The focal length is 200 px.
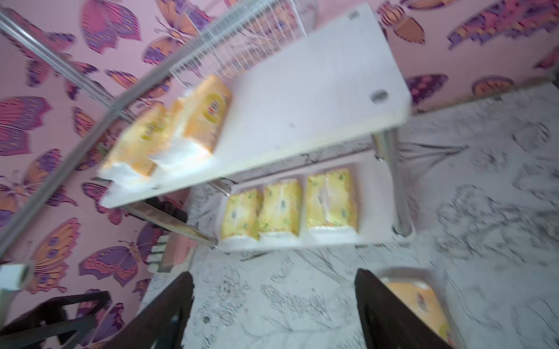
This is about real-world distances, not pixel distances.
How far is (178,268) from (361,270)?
74.7cm

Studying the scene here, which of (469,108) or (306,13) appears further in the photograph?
(469,108)

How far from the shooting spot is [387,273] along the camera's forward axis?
380mm

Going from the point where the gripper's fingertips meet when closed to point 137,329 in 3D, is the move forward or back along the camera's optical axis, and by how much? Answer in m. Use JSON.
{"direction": "back", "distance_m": 0.033}

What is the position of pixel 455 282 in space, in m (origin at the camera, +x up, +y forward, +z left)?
(-0.173, 0.327, -0.301)

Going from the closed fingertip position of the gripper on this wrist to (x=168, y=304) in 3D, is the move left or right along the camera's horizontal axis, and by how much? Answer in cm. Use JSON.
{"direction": "left", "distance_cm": 4.1}

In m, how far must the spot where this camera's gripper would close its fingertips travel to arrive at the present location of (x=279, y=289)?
0.433

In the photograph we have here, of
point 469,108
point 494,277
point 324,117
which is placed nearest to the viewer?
point 324,117

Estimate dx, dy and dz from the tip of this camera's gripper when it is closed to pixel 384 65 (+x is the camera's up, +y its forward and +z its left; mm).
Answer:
(139, 80, -97)

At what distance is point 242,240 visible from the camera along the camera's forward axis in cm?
51.7

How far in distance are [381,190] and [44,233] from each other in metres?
0.916

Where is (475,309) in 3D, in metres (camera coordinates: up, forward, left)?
(-0.199, 0.301, -0.308)

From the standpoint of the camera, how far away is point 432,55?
1.459 ft

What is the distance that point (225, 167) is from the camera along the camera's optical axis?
0.231 meters

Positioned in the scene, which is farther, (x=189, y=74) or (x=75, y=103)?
(x=75, y=103)

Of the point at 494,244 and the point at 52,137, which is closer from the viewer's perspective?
the point at 494,244

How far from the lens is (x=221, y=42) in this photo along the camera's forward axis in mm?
511

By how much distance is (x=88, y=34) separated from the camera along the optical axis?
56.0 centimetres

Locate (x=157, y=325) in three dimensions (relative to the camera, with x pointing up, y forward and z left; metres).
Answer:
(-0.050, 0.068, 0.041)

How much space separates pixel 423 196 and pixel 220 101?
1.439 ft

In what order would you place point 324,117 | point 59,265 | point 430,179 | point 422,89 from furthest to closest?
point 59,265 > point 422,89 > point 430,179 > point 324,117

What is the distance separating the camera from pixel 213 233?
0.685m

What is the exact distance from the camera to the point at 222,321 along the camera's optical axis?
50.1cm

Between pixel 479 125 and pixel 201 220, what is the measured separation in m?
0.848

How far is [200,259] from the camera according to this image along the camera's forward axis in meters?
0.653

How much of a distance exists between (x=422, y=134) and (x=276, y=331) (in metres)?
0.550

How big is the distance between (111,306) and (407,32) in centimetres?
113.7
